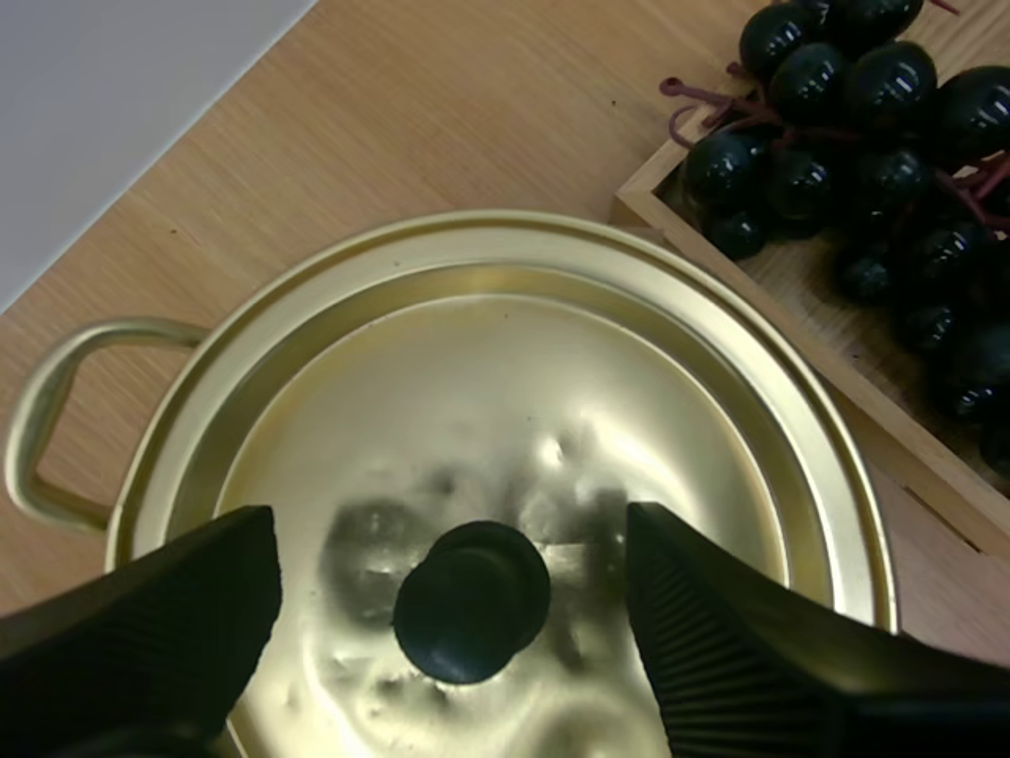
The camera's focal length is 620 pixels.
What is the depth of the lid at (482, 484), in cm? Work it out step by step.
Physical span ≈ 16.4 cm
Edges: (128, 484), (868, 484)
Span in the image = 868 - 128 = 740 px
Depth = focal length × physical span / span in the image = 620 × 16.4 / 740 = 13.7 cm
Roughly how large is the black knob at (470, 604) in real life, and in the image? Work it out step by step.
Physical span ≈ 3.3 cm
Edges: (413, 662), (531, 544)
Span in the image = √((531 - 413)² + (662 - 544)²) = 167 px
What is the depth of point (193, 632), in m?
0.087
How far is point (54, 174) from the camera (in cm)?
24.2
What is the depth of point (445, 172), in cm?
22.9
